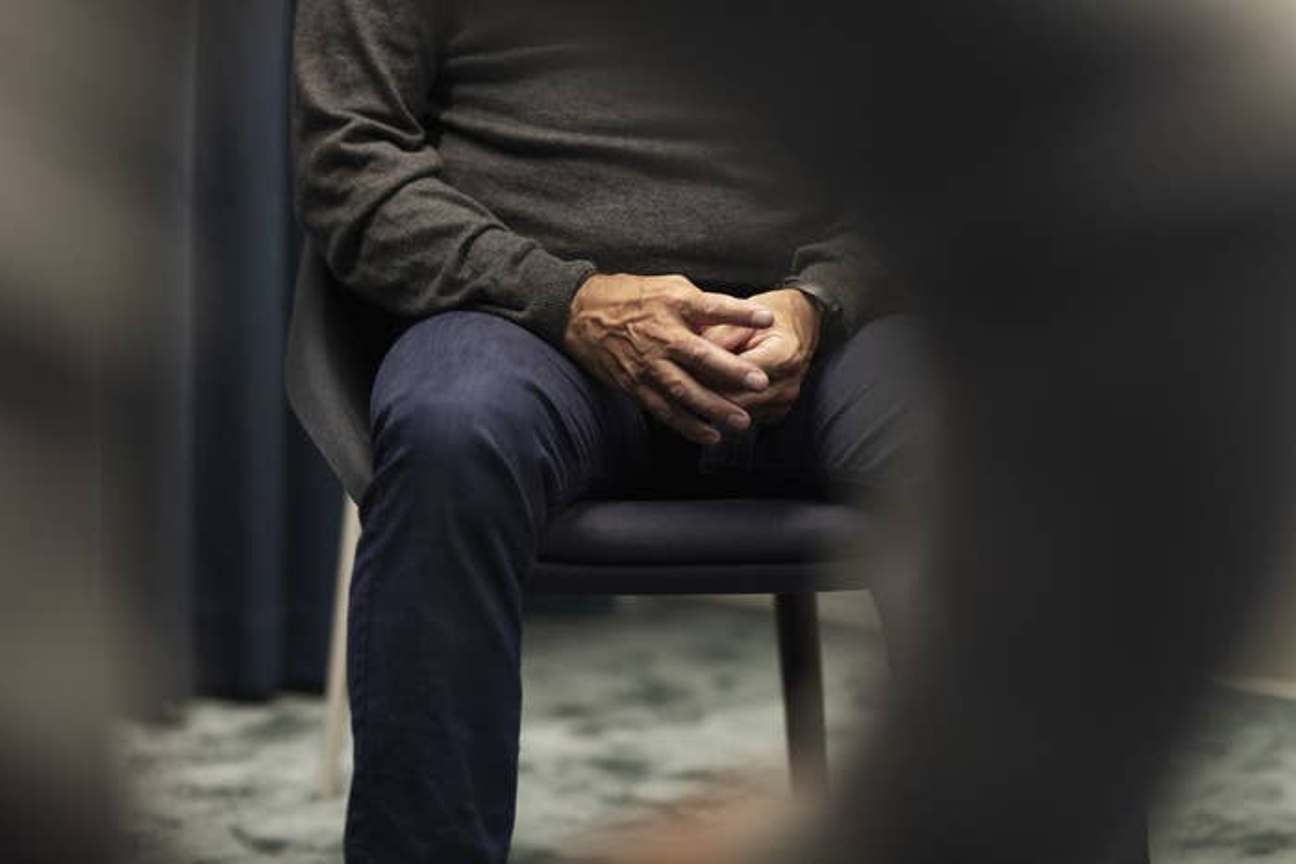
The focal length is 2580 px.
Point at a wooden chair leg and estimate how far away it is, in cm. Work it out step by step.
Location: (337, 663)
Opposite edges: (330, 796), (348, 500)
Size in the image = √((348 − 330)² + (796 − 500)²) = 297 px
Real size ≈ 35.9 cm
Depth = focal length × real size / size in the image = 2580 × 35.9 / 297 = 311.9 cm
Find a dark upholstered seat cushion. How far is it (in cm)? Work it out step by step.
Location: (704, 533)
Opposite edges: (545, 541), (867, 530)
Size in the image = √((867 − 545)² + (541 − 530)²) = 322 px
Real size ≈ 28.2 cm
Depth = focal length × real size / size in the image = 2580 × 28.2 / 322 = 226.0 cm
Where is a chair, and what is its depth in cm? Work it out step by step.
Location: (585, 526)
Opposite edges: (286, 376), (819, 642)
Size in the image = √((819 − 286)² + (642 − 376)²) = 596 px
Real size ≈ 52.3 cm
Depth = focal length × real size / size in the image = 2580 × 52.3 / 596 = 226.4 cm
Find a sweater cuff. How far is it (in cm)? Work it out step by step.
Location: (554, 293)
Opposite edges: (545, 339), (561, 259)
Size in the image = √((561 − 545)² + (339 − 259)²) = 82 px
Real size ≈ 7.2 cm
Depth = focal length × real size / size in the image = 2580 × 7.2 / 82 = 226.5 cm
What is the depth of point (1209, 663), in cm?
108.9
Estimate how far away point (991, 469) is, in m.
1.09
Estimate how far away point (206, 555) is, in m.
3.57
